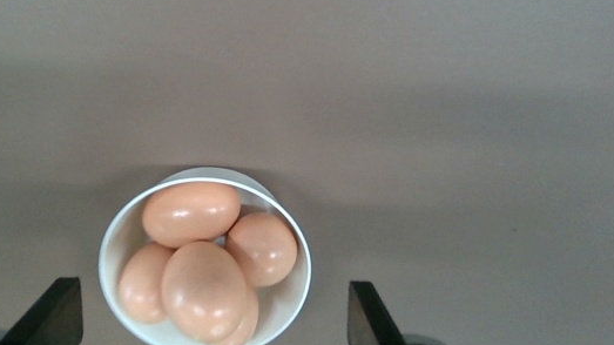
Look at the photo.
Is the bowl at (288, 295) at a distance of less than 7.1 centimeters from the tips of the gripper fingers? (yes/no) -> No.
Estimate how much forward motion is left before the fingertips draw even with the eggs. -> 6.5 centimeters.
Looking down from my wrist, is the eggs off to my left? (yes/no) -> Yes.
